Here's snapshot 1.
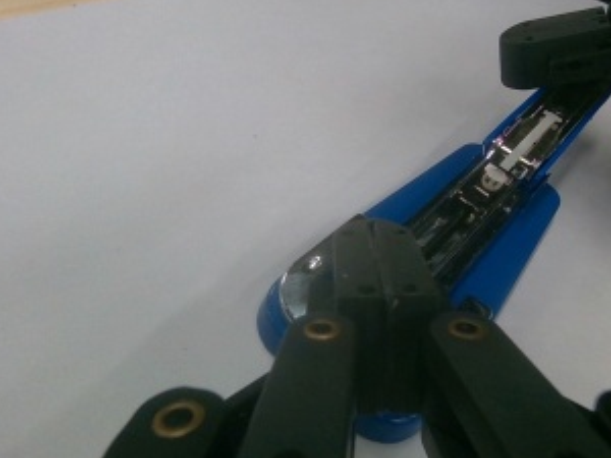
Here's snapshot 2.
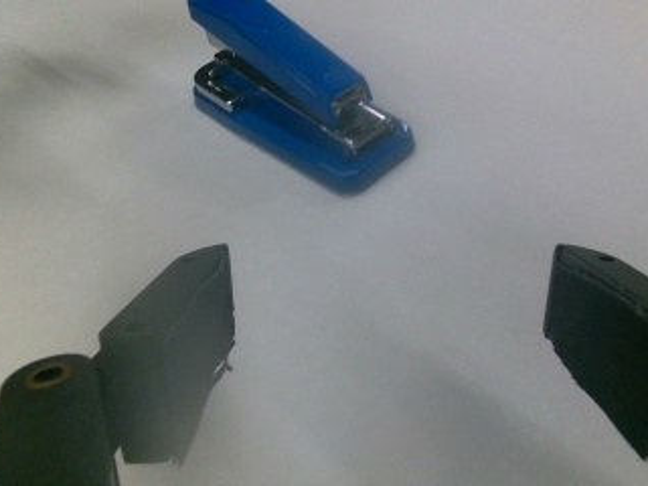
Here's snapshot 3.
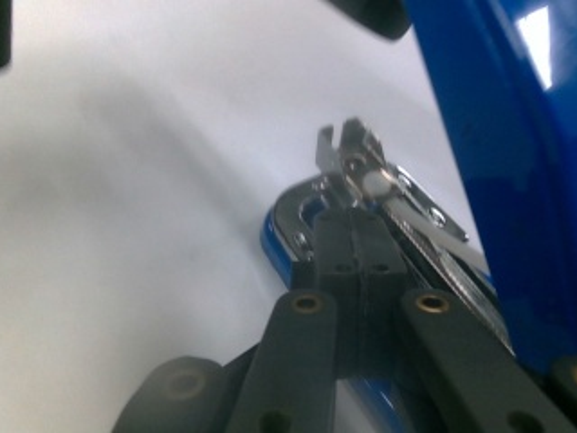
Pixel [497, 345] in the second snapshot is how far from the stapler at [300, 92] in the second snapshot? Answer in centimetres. 13.1
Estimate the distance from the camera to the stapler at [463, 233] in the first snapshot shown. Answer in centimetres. 13.3
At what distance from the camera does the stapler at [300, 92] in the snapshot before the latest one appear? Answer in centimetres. 19.3
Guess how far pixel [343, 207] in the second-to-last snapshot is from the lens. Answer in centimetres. 19.2
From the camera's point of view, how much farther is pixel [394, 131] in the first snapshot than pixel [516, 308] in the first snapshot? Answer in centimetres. 6.1
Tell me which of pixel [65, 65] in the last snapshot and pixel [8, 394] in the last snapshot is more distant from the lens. pixel [65, 65] in the last snapshot
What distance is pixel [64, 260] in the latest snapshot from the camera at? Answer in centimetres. 13.8
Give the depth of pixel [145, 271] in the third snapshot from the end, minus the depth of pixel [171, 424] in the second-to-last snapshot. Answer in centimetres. 7.0
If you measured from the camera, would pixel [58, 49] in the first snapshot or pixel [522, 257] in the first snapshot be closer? pixel [522, 257] in the first snapshot
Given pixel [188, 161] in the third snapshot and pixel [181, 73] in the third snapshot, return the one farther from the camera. pixel [181, 73] in the third snapshot
